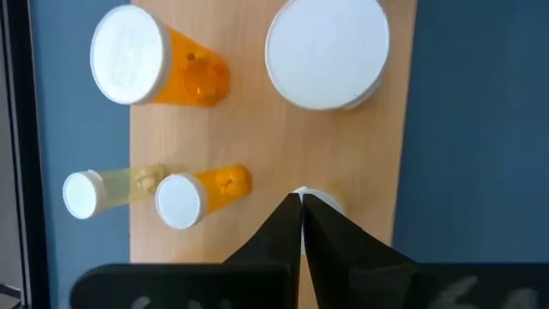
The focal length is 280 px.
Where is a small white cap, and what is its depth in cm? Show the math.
Position in the image: (84, 192)
Edge pixels: (77, 173), (91, 216)
Size in the image = sqrt((91 - 77)^2 + (216 - 173)^2) = 45 px
True size ≈ 2.6 cm
Distance from the camera = focal length * true size / size in the image = 280 * 2.6 / 45 = 16.2 cm
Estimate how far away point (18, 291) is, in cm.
35.7
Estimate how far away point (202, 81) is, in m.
0.162
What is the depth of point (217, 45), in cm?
19.4
